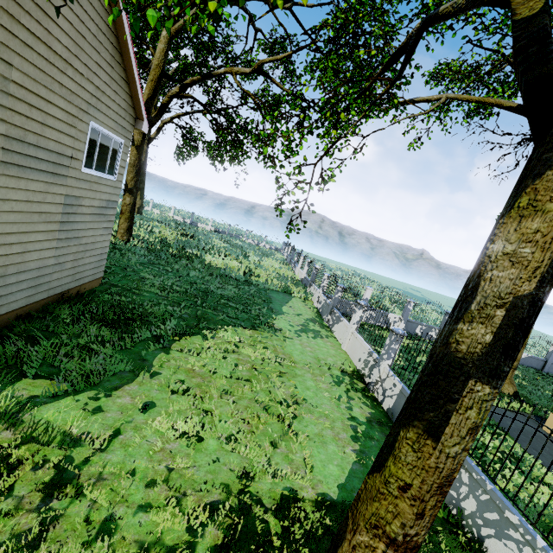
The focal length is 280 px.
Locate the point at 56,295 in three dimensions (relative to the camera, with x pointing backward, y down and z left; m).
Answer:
(-8.45, 0.59, 6.72)

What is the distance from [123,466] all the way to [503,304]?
562 centimetres

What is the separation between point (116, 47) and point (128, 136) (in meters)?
2.56

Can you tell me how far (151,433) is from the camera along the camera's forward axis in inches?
203

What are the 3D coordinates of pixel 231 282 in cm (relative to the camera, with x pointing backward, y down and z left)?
(-1706, 35, 280)

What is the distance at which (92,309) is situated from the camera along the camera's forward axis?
8.71 m

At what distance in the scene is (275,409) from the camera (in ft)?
22.8

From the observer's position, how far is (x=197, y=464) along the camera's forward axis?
4840mm

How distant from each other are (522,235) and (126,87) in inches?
432

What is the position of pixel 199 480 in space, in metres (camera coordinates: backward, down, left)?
(-4.57, 3.37, 1.28)

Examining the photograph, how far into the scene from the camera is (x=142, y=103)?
9.47 m

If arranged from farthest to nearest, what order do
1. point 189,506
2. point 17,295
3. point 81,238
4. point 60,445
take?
1. point 81,238
2. point 17,295
3. point 60,445
4. point 189,506

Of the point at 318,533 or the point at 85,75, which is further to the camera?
the point at 85,75

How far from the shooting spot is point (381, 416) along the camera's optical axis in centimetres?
828

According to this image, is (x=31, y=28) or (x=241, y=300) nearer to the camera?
(x=31, y=28)

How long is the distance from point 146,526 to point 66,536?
2.99 feet

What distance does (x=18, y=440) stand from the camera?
429 cm

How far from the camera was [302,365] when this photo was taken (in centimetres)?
972

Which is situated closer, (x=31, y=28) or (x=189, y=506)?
(x=189, y=506)

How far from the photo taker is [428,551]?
15.0 feet

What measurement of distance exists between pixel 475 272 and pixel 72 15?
9.22 meters

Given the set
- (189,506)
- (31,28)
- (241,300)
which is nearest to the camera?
(189,506)

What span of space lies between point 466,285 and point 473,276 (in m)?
0.12
